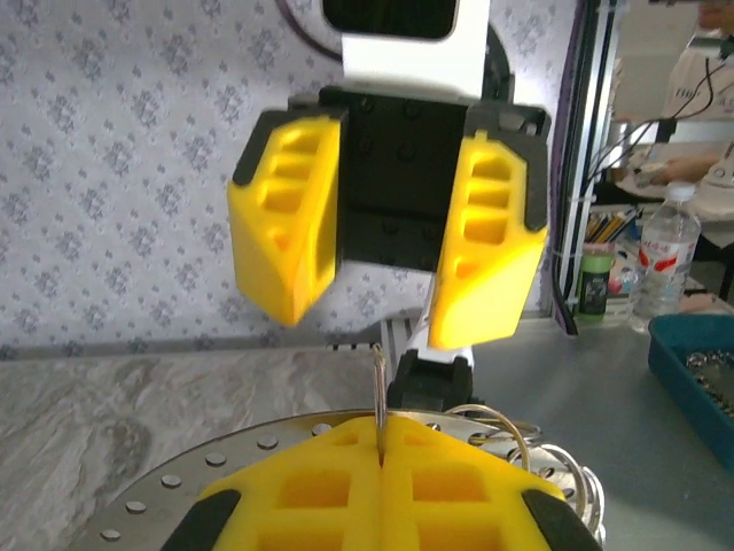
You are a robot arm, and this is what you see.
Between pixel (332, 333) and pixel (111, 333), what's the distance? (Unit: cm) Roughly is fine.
38 cm or so.

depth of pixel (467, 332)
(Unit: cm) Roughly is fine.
Roughly 11 cm from the viewpoint.

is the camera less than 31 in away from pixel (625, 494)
yes

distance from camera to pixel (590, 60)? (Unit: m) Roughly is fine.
Depth: 0.57 m.

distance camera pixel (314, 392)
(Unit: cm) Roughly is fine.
Roughly 61 cm from the viewpoint.

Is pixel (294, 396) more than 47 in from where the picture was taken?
no

